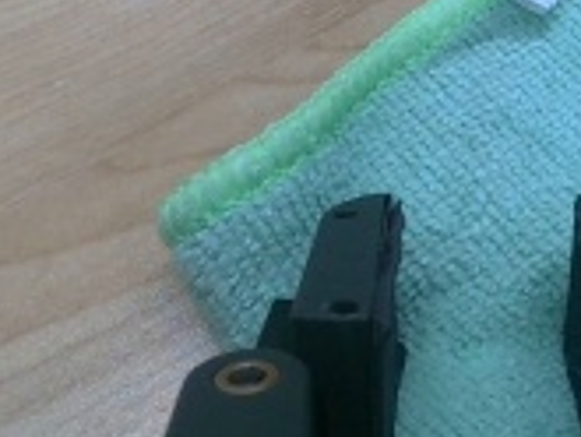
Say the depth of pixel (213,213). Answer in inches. 4.2
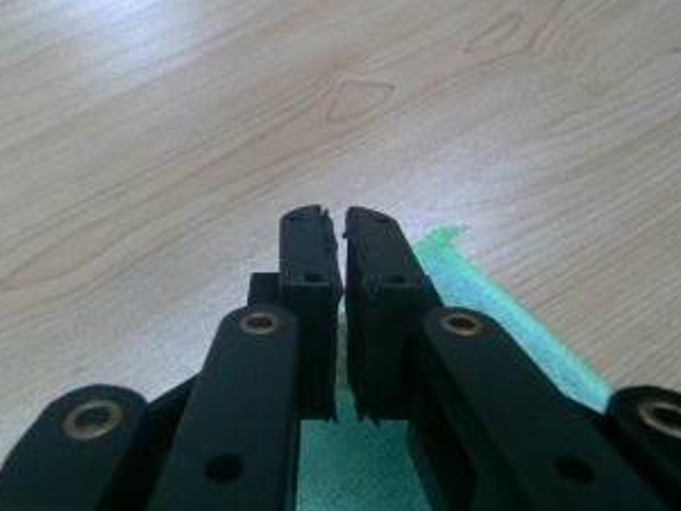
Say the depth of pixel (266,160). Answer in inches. 6.8
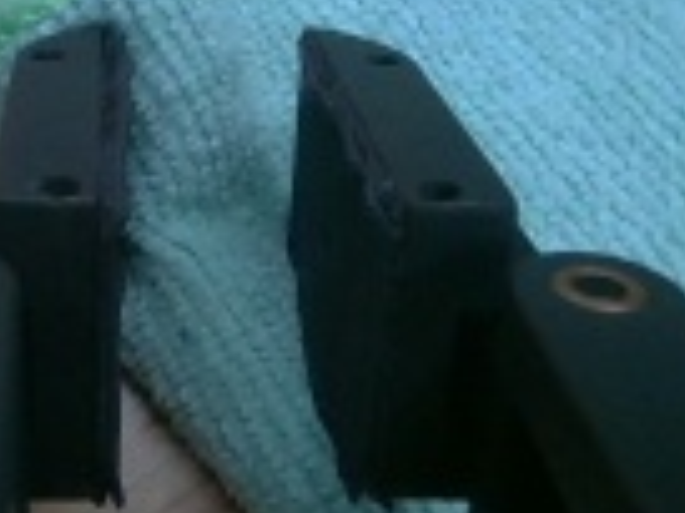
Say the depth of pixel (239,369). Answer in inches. 3.8
